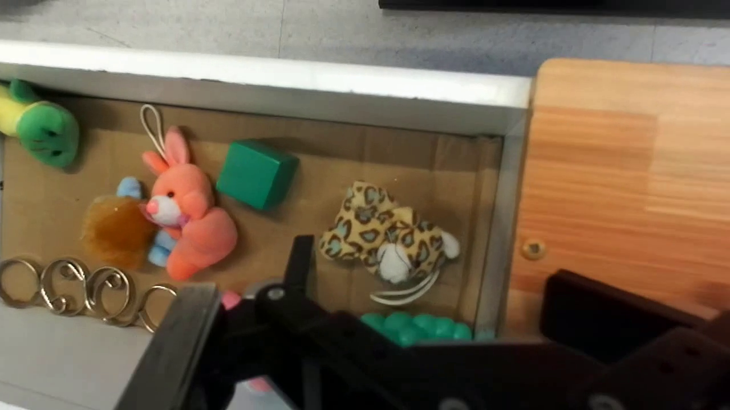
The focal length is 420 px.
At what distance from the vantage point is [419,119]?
0.651ft

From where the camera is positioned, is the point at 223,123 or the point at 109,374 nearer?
the point at 109,374

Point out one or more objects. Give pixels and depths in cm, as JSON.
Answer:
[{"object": "brown toy", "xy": [119, 231], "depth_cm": 25.4}, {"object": "orange rabbit", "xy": [201, 227], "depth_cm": 24.3}]

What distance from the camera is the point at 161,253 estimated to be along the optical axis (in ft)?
0.856

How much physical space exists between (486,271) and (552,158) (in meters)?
0.095

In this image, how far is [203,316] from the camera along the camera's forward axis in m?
0.099

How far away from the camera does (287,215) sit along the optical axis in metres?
0.249

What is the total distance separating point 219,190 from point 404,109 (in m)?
0.135

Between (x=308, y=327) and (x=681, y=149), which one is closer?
(x=308, y=327)

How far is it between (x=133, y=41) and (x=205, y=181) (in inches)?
30.19

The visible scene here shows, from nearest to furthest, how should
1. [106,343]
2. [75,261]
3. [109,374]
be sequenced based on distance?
[109,374] < [106,343] < [75,261]

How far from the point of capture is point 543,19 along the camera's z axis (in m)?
0.659

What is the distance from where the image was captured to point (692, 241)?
123 mm

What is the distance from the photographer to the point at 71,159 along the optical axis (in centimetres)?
27.6

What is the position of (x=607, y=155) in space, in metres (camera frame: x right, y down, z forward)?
(0.075, -0.015, 0.128)

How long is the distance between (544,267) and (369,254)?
0.340 ft

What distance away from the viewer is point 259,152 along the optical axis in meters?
0.232

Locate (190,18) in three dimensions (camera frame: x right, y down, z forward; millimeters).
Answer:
(-336, -362, 812)
